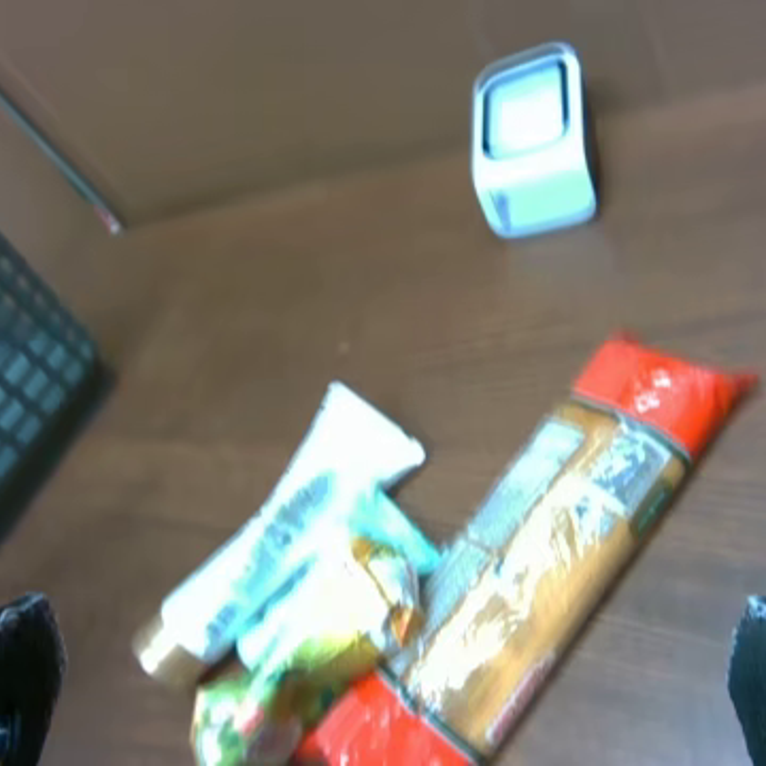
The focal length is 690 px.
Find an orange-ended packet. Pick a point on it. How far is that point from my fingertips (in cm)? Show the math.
Where the fingertips would meet: at (392, 633), depth ≈ 9.5 cm
Orange-ended packet: at (539, 554), depth ≈ 34.5 cm
Ahead = object depth - fingertip depth = 34.5 - 9.5 = 25.0 cm
Right of the fingertips ≈ 7.3 cm
Down from the fingertips ≈ 5.2 cm
Total distance = sqrt(ahead^2 + right^2 + down^2) = sqrt(25.0^2 + 7.3^2 + 5.2^2) = 26.6 cm
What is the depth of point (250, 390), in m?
0.615
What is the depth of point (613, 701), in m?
0.318
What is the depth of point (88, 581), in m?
0.550
